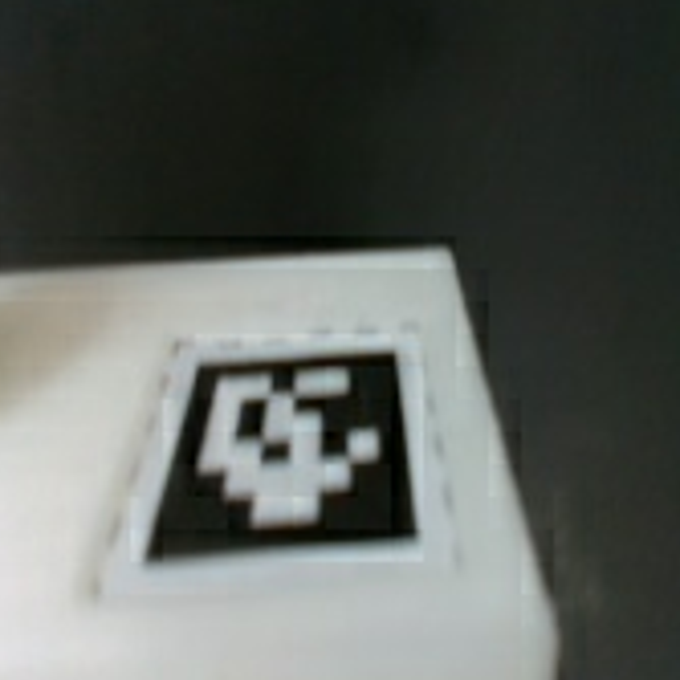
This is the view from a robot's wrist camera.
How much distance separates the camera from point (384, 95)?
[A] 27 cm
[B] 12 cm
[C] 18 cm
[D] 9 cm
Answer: B
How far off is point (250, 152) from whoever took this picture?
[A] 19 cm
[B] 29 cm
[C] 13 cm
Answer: C
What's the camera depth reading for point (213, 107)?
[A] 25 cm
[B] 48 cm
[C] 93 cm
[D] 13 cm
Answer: D
